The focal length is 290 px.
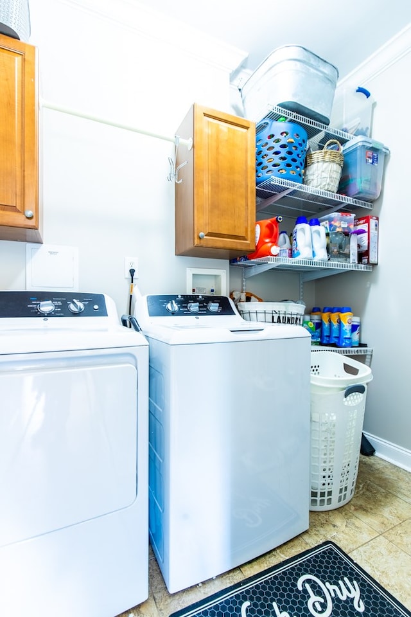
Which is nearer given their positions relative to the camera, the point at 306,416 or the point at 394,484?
the point at 306,416

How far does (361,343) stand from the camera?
87.4 inches

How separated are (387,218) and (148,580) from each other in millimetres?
2411

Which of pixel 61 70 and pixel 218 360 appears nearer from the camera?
pixel 218 360

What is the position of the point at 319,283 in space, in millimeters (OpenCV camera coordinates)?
(999, -217, 2580)

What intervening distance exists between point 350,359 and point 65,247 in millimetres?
1781

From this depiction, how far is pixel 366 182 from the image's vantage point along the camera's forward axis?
2.03 metres

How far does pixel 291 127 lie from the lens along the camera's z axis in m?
1.82

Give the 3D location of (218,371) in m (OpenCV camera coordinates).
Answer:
(0.05, 0.23, 1.09)

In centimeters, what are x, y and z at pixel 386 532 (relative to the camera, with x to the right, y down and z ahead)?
(83, 103, 135)

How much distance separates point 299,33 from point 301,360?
2116mm

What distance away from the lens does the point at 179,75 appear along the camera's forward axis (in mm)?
1934

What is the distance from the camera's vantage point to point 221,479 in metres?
1.10

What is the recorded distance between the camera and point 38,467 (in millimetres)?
848

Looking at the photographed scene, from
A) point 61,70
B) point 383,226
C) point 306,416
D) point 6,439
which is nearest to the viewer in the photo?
point 6,439

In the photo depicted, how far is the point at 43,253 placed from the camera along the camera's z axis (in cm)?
156

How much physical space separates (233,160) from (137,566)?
188cm

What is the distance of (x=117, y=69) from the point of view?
1.76 meters

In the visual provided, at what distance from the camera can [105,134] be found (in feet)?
5.63

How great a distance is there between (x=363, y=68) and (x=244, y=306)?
197cm

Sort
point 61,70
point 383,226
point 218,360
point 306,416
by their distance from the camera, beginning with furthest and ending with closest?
point 383,226 > point 61,70 > point 306,416 > point 218,360

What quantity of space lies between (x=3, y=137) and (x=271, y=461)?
5.64 feet
